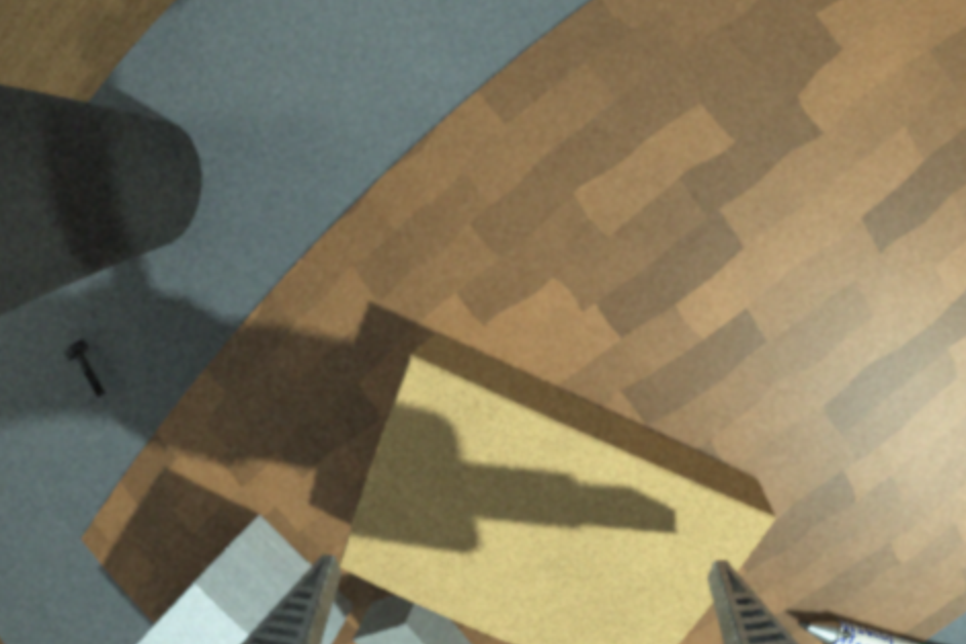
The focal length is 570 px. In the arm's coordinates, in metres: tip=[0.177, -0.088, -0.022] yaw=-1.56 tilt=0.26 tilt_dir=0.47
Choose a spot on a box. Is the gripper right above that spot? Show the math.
Box: pixel (546, 515)
Going straight down, the gripper lands at: (533, 529)
Gap right in the picture ≈ 0.004 m
Gap up in the picture ≈ 0.005 m
Picture right, in the arm's axes = (cos(yaw), sin(yaw)) = (cos(-1.56), sin(-1.56)) = (0.011, -1.000)
Picture up, in the arm's axes = (-sin(yaw), cos(yaw)) = (1.000, 0.011)
Move = gap right · picture right + gap up · picture up = 0.004 · (0.011, -1.000) + 0.005 · (1.000, 0.011) = (0.005, -0.004) m
Goal = tip + move = (0.177, -0.088) + (0.005, -0.004) = (0.182, -0.092) m
Length of the move = √(0.005² + (-0.004)²) = 0.006 m
Lined up (within 0.02 m)? 0.006 < 0.02, so yes
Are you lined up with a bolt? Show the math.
Bolt: pixel (81, 355)
Going straight down, the gripper lands at: (533, 529)
Gap right in the picture ≈ -0.205 m
Gap up in the picture ≈ 0.039 m
Picture right, in the arm's axes = (cos(yaw), sin(yaw)) = (cos(-1.56), sin(-1.56)) = (0.011, -1.000)
Picture up, in the arm's axes = (-sin(yaw), cos(yaw)) = (1.000, 0.011)
Move = gap right · picture right + gap up · picture up = -0.205 · (0.011, -1.000) + 0.039 · (1.000, 0.011) = (0.037, 0.205) m
Goal = tip + move = (0.177, -0.088) + (0.037, 0.205) = (0.214, 0.117) m
Length of the move = √(0.037² + 0.205²) = 0.208 m
Lined up (within 0.02 m)? 0.208 ≥ 0.02, so no
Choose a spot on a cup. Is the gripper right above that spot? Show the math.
Cup: pixel (33, 195)
Going straight down, the gripper lands at: (533, 529)
Gap right in the picture ≈ -0.116 m
Gap up in the picture ≈ 0.106 m
Picture right, in the arm's axes = (cos(yaw), sin(yaw)) = (cos(-1.56), sin(-1.56)) = (0.011, -1.000)
Picture up, in the arm's axes = (-sin(yaw), cos(yaw)) = (1.000, 0.011)
Move = gap right · picture right + gap up · picture up = -0.116 · (0.011, -1.000) + 0.106 · (1.000, 0.011) = (0.105, 0.117) m
Goal = tip + move = (0.177, -0.088) + (0.105, 0.117) = (0.282, 0.029) m
Length of the move = √(0.105² + 0.117²) = 0.157 m
Lined up (within 0.02 m)? 0.157 ≥ 0.02, so no
